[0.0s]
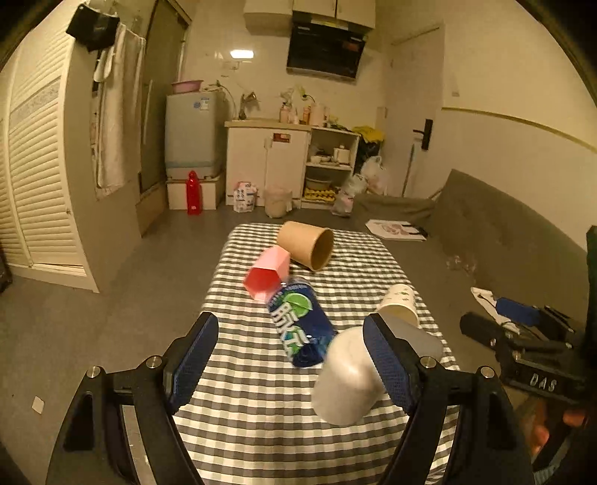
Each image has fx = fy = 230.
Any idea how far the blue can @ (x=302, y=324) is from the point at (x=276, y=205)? Approx. 170.4 cm.
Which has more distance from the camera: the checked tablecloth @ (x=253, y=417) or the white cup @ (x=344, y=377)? The checked tablecloth.
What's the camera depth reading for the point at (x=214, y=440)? Approx. 16.7 cm.
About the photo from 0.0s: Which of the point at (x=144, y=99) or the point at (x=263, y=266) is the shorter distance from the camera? The point at (x=263, y=266).
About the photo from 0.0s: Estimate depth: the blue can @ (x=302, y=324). Approx. 24.5 cm.
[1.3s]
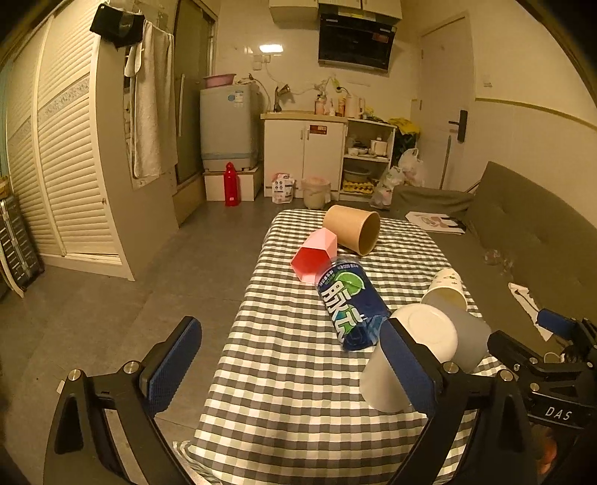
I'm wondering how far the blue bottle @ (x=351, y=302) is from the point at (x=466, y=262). Approx. 87.3 cm.
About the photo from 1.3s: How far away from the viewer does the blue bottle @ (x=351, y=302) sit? Approx. 23.6 cm.
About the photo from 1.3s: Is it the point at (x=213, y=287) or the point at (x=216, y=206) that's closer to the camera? The point at (x=213, y=287).
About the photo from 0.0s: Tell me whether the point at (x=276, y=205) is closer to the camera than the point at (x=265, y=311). Nope.
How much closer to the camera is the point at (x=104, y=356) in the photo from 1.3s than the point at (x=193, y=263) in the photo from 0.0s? 62.7 cm.
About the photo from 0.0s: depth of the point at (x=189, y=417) Approx. 18.4 cm.
